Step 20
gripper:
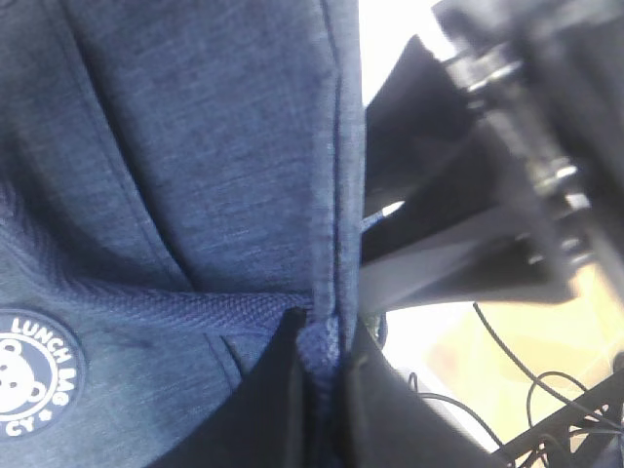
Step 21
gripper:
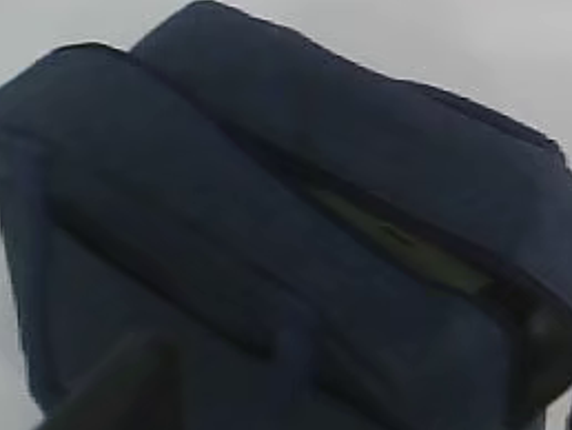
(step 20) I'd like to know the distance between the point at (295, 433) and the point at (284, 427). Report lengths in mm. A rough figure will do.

2

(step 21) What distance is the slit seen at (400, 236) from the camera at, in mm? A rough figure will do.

373

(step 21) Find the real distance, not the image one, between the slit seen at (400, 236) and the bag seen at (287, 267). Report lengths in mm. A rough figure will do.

45

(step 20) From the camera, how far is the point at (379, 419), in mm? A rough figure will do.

73

